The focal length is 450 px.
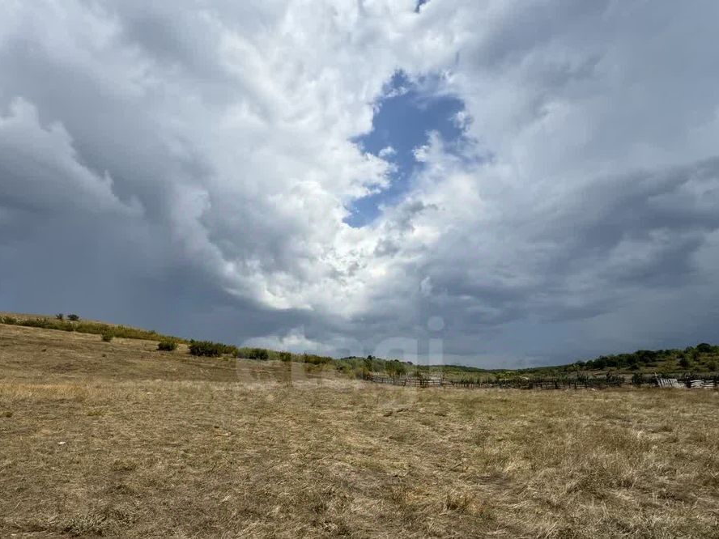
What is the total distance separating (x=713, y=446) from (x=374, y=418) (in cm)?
1018

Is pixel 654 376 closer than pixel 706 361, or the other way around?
pixel 654 376

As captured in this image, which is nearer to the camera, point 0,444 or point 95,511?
point 95,511

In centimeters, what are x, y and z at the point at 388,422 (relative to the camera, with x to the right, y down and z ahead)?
(102, 561, 1666)

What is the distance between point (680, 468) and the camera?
10.2 metres

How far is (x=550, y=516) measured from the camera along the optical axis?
295 inches

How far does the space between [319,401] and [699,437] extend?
14.5 meters

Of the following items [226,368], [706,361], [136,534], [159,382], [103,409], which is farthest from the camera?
[706,361]

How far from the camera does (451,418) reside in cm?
1771

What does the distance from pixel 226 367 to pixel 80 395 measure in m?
21.8

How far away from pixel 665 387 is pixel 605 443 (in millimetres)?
34397

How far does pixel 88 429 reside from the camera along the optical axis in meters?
12.4

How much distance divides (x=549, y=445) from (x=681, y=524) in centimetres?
559

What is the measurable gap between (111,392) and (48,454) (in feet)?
34.2

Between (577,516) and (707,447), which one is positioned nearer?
(577,516)

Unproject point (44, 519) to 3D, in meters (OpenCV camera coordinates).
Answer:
(-4.77, 3.78, 6.65)

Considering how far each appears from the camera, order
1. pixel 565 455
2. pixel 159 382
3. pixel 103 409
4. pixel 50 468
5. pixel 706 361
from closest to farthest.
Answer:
1. pixel 50 468
2. pixel 565 455
3. pixel 103 409
4. pixel 159 382
5. pixel 706 361

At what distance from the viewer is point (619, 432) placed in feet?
48.0

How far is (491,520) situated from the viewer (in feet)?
24.5

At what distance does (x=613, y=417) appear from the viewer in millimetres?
18854

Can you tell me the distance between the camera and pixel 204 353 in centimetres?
4406

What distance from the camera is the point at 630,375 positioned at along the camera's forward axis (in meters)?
63.3

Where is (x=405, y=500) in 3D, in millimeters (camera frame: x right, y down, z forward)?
(803, 4142, 8146)
